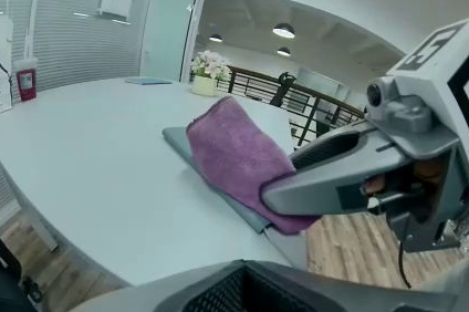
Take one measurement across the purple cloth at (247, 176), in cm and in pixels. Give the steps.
True size ≈ 6.0 cm
Opposite edges: (229, 194), (279, 147)
Apparent size = √((279 - 229)² + (194 - 147)²) = 69 px
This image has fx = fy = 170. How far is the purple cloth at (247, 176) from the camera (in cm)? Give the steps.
Distance from the camera = focal length × true size / apparent size = 170 × 6.0 / 69 = 14.8 cm
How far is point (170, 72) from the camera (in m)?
2.146
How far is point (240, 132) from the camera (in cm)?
14.1
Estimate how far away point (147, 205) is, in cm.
13.5
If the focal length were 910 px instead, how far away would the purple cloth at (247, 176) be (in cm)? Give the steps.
Distance from the camera = focal length × true size / apparent size = 910 × 6.0 / 69 = 79.1 cm
